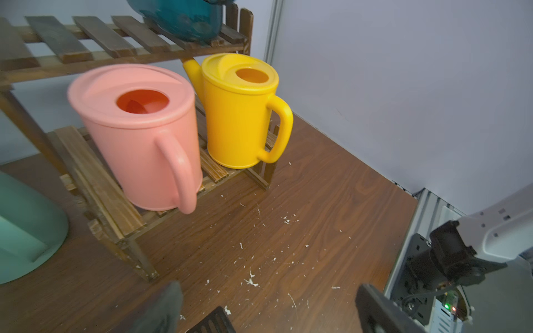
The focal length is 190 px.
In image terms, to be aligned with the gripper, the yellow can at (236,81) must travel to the right.
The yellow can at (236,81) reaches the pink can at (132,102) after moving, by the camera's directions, 9 cm left, 4 cm down and 5 cm back.
